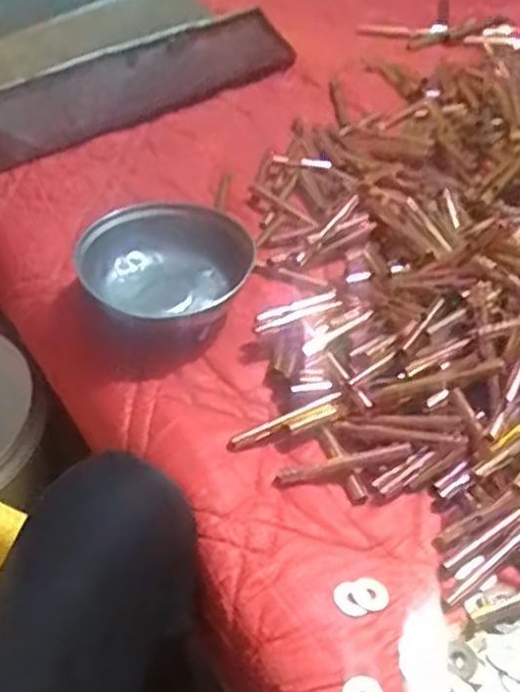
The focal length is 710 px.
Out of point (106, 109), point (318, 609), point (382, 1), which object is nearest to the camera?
point (318, 609)

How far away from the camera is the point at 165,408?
0.529m

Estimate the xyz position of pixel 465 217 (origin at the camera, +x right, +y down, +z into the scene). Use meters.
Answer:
(0.174, -0.108, 0.672)

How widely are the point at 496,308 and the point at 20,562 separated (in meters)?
0.361

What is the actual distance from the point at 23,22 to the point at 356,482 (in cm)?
77.8

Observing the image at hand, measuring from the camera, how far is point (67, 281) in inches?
25.71

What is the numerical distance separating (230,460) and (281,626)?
0.126m

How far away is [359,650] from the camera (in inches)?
16.21

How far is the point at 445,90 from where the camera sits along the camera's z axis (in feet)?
2.794

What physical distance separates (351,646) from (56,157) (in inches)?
23.43

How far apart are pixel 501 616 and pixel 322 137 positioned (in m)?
0.531

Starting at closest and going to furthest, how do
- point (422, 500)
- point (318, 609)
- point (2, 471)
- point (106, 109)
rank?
point (318, 609) < point (422, 500) < point (2, 471) < point (106, 109)

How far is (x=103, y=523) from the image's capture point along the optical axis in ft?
1.409

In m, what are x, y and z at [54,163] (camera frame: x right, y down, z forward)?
(-0.224, -0.194, 0.777)

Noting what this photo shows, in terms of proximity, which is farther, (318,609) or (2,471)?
(2,471)

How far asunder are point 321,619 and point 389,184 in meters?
0.437

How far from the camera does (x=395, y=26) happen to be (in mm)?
985

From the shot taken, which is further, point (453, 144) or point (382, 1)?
point (382, 1)

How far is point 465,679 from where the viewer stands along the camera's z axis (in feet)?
1.328

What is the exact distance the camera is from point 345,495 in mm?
488

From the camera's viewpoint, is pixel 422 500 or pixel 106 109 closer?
pixel 422 500

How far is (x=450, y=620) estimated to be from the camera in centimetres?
43.0

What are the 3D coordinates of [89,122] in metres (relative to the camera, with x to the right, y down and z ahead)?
(-0.186, -0.236, 0.783)
